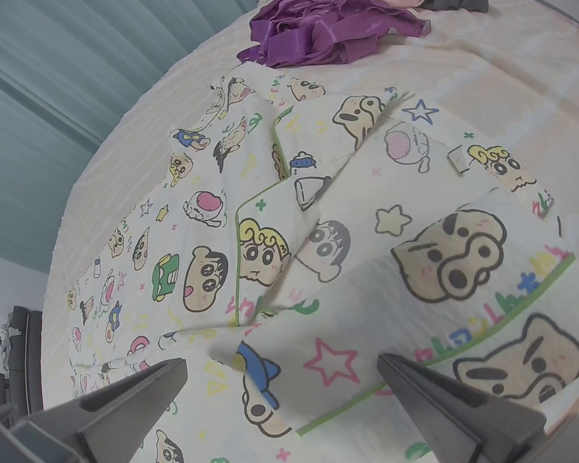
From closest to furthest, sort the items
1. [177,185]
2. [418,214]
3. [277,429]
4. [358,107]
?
[277,429], [418,214], [358,107], [177,185]

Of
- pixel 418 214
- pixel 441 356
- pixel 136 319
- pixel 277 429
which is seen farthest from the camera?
pixel 136 319

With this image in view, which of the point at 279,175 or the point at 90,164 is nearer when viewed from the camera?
the point at 279,175

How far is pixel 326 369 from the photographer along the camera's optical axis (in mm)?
81

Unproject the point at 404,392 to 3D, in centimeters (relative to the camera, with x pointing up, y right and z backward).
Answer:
(-5.7, 4.4, -5.9)

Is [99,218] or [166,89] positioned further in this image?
[166,89]

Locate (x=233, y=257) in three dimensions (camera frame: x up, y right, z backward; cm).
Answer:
(-1.8, -3.9, -14.6)

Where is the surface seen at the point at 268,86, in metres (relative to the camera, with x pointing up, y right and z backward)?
(0.157, -0.020, -0.206)

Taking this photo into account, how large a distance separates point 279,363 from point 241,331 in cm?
3.6

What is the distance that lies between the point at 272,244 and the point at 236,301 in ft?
0.147

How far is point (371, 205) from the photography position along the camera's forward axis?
0.135m

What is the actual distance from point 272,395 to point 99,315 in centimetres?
29.6

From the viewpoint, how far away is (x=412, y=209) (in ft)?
0.402

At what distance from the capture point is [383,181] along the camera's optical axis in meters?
0.138

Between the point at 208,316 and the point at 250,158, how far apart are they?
4.96 inches

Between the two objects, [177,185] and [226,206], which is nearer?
[226,206]

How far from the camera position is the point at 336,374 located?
79 mm

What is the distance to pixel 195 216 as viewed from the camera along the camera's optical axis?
0.621ft

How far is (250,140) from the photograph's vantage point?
0.174 metres

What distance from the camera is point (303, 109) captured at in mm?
166

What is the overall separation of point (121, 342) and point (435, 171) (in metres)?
0.322

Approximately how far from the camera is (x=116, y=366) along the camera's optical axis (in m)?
0.155

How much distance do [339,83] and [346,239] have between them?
0.176 m
